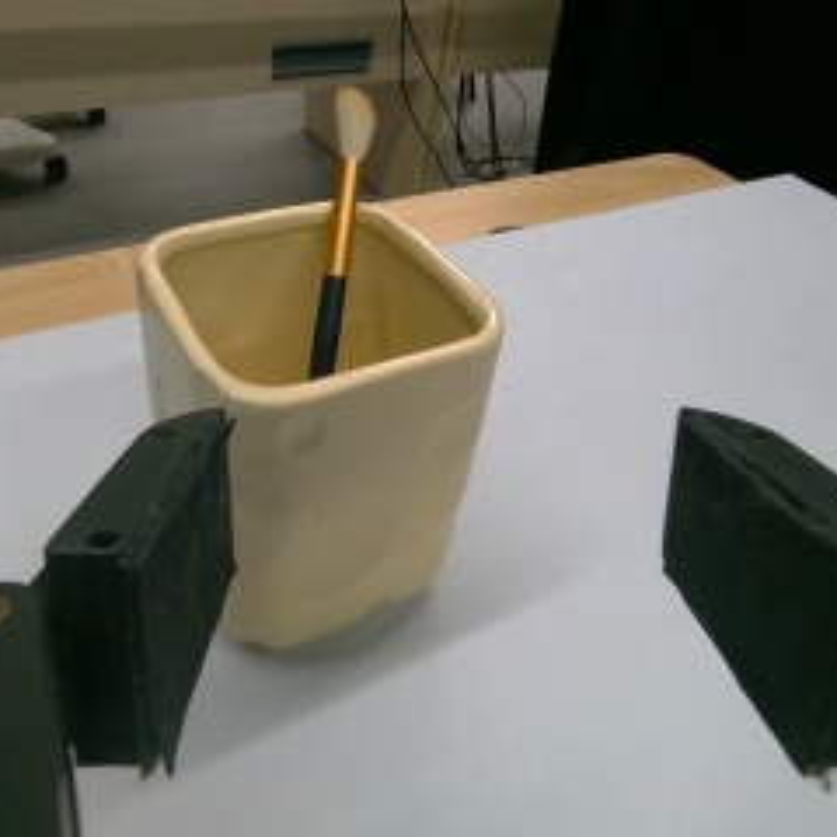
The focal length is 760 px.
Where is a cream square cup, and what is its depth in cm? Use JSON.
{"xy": [350, 441], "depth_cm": 18.3}
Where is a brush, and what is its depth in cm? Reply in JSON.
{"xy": [329, 322], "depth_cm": 22.0}
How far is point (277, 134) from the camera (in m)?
2.049
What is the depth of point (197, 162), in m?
1.875
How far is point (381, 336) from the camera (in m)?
0.253
